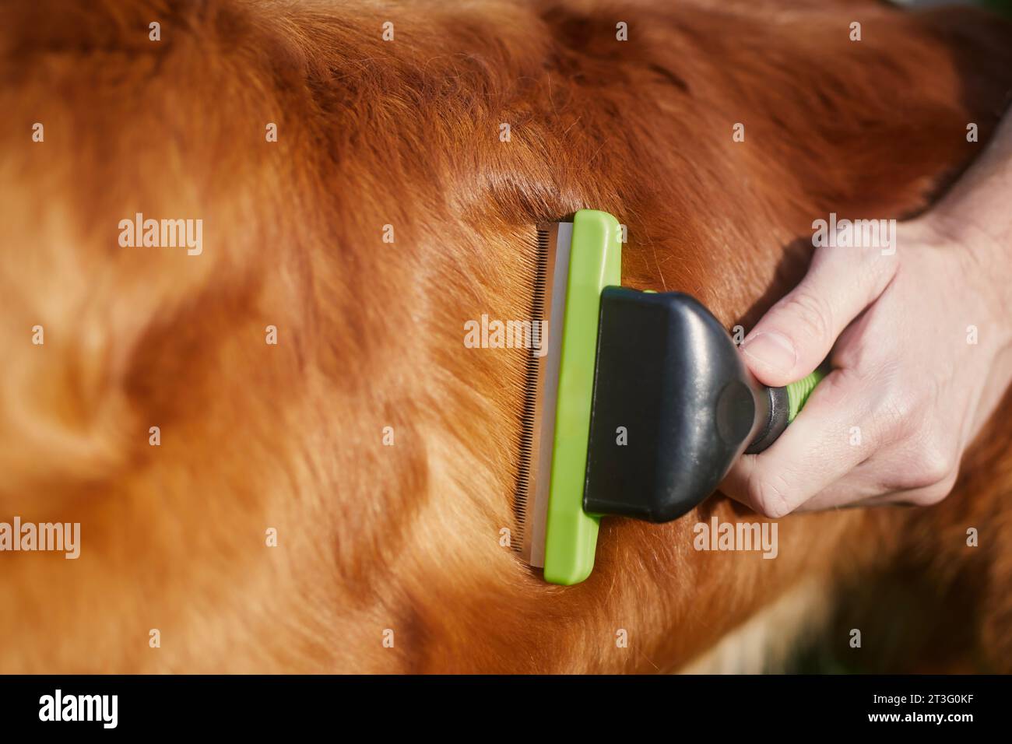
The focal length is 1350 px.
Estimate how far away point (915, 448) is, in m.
0.44
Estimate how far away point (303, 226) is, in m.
0.37
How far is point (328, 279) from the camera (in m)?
0.37
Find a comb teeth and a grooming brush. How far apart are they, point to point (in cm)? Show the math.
Comb teeth: pixel (532, 394), depth ≈ 40.3 cm
Grooming brush: pixel (626, 401), depth ≈ 38.0 cm
Offset in the image plane ≈ 2.6 cm
Depth offset = 40.3 − 38.0 = 2.3 cm
Total distance = √(offset in the image plane² + depth offset²) = √(2.6² + 2.3²) = 3.5 cm
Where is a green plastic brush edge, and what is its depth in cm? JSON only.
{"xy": [578, 398], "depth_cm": 38.6}
